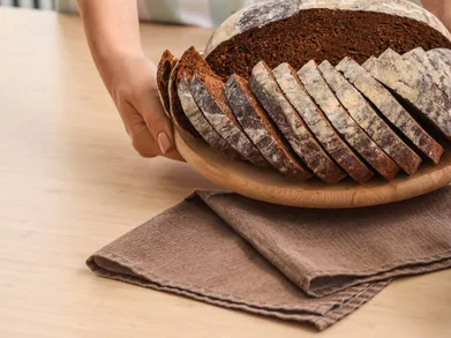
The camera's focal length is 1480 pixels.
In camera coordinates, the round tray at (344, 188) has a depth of 1.33 m.
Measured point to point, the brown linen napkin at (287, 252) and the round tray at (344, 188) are 0.10 m apart.
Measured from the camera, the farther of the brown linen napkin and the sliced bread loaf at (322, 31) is the sliced bread loaf.
